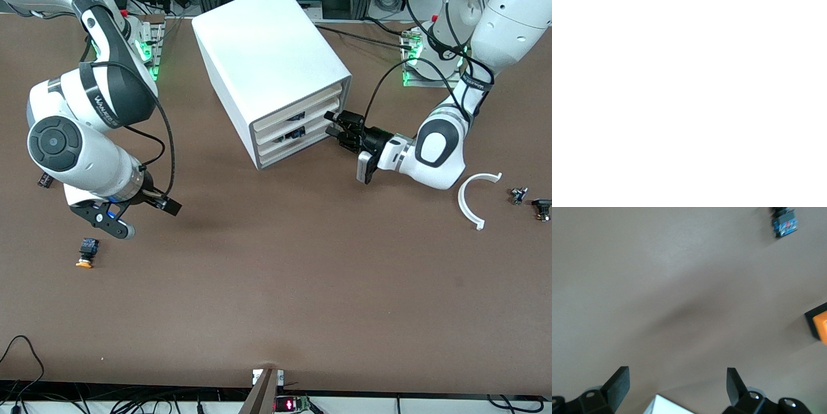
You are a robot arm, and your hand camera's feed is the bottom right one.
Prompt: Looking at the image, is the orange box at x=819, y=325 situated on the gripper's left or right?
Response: right

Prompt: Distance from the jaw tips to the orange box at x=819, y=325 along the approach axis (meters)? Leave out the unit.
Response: 0.220

